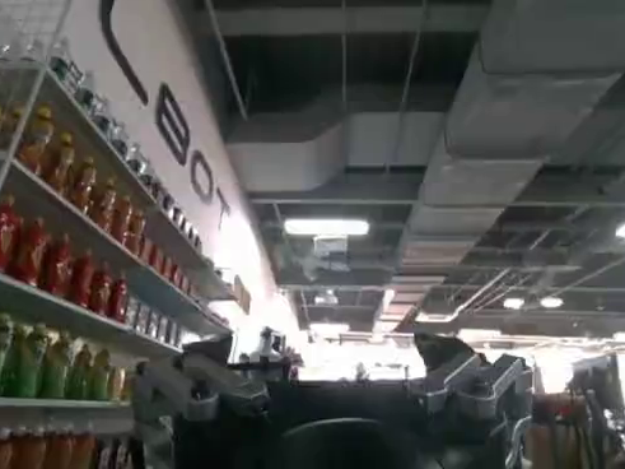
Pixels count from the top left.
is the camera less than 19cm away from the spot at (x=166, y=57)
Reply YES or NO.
NO
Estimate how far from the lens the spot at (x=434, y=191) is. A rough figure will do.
approximately 45cm
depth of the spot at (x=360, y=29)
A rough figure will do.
approximately 32cm
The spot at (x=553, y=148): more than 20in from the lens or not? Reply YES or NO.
NO
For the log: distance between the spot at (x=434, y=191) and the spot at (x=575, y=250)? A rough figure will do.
approximately 29cm
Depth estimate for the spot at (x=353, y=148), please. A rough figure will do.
approximately 47cm
